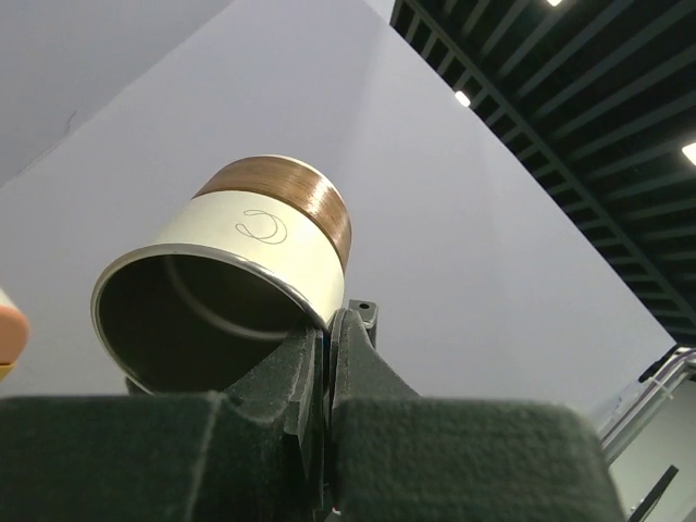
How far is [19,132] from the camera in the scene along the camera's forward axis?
65.1 cm

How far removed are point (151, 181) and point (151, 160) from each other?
3.7cm

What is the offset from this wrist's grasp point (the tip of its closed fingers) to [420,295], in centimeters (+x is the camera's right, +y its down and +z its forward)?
(13.0, 3.3, 61.4)

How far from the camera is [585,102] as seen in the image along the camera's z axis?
241.1 centimetres

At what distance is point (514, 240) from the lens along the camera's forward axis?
0.785m

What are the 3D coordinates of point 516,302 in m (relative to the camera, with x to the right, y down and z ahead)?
(0.301, 0.067, 0.779)

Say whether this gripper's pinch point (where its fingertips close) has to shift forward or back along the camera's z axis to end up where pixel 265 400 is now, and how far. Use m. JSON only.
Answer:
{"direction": "back", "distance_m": 0.077}

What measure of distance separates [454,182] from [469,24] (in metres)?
2.458

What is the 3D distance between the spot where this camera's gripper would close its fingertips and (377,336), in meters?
0.611

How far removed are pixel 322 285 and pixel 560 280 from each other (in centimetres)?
76.9

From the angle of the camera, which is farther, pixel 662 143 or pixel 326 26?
pixel 662 143

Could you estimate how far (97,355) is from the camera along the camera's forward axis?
0.715 metres

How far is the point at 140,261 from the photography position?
145mm

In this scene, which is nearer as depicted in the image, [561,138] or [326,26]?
[326,26]

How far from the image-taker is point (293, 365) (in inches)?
3.63

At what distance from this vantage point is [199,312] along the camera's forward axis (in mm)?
169

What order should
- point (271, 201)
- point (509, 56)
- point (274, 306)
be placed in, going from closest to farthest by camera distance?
point (271, 201) → point (274, 306) → point (509, 56)

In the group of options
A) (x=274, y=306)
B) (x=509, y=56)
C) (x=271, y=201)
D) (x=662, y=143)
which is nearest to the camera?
(x=271, y=201)

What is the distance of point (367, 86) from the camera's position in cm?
77.8

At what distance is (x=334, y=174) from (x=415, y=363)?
0.367 meters

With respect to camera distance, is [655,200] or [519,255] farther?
[655,200]

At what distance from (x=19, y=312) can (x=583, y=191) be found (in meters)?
3.031

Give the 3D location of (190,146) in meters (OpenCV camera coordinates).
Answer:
(-0.283, -0.212, 0.748)

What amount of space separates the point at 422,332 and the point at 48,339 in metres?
0.638

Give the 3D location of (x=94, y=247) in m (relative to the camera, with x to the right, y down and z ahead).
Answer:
(-0.442, -0.032, 0.725)

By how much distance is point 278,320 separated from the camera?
6.88 inches

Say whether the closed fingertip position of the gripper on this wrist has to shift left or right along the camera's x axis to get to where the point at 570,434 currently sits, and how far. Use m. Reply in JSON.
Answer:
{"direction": "right", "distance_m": 0.024}
